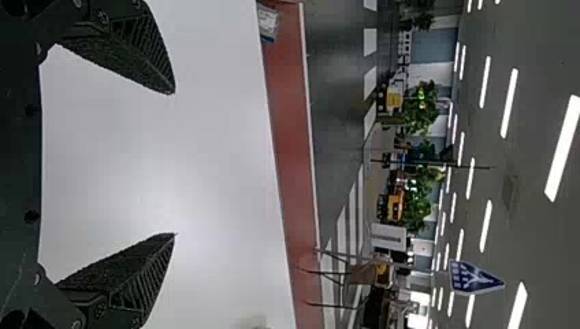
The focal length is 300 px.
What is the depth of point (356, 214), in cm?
648.1
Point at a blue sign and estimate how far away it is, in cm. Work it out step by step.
Pixel: (478, 277)
Edges: (450, 278), (498, 278)
Apparent size = 498 - 450 = 48 px
Real size ~ 52.9 cm
Distance = focal length * real size / apparent size = 300 * 52.9 / 48 = 330.6 cm
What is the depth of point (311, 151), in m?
3.434
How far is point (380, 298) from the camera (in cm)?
932.7
